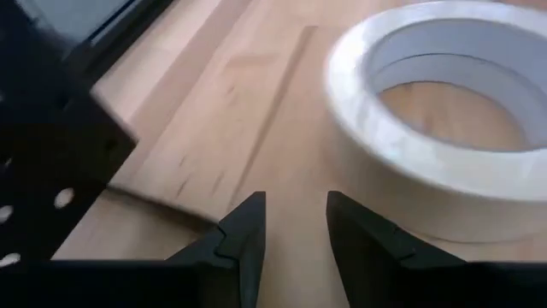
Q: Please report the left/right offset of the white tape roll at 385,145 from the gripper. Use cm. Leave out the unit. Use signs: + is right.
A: +2.7
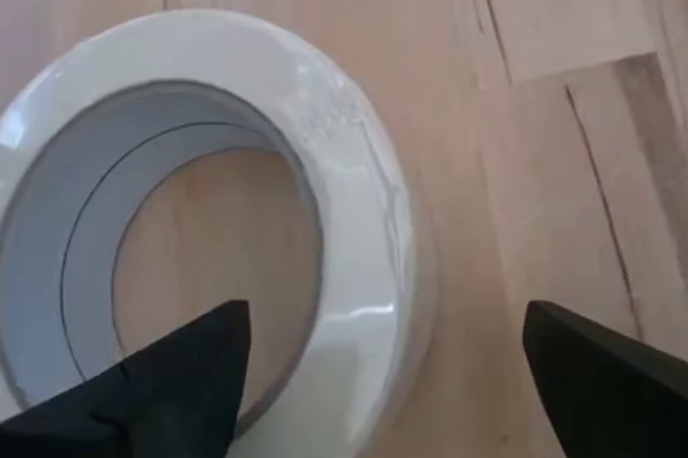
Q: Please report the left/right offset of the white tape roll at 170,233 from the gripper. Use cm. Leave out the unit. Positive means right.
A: -5.8
